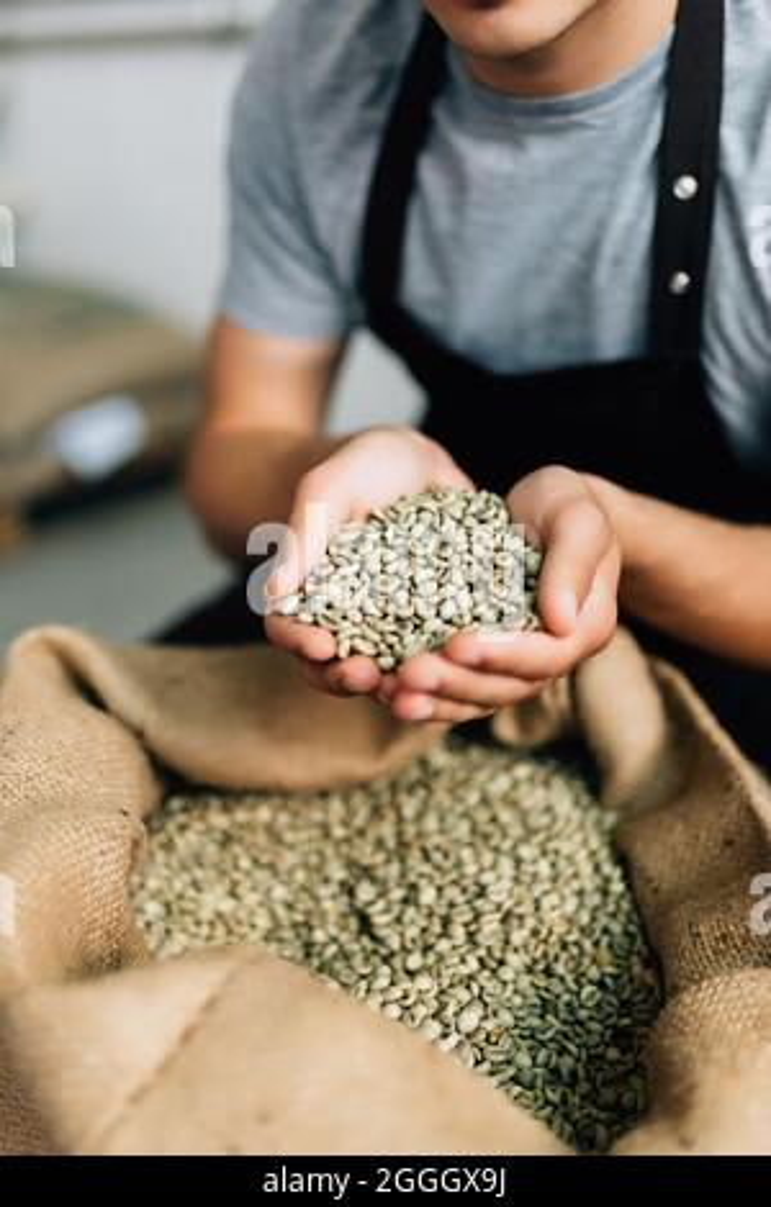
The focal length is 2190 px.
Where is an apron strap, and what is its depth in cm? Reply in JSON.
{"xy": [399, 170], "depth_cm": 139.8}
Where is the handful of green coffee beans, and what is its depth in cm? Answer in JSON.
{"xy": [420, 576], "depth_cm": 117.5}
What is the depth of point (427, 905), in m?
1.19
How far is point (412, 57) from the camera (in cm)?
137.5
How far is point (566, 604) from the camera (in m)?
1.11
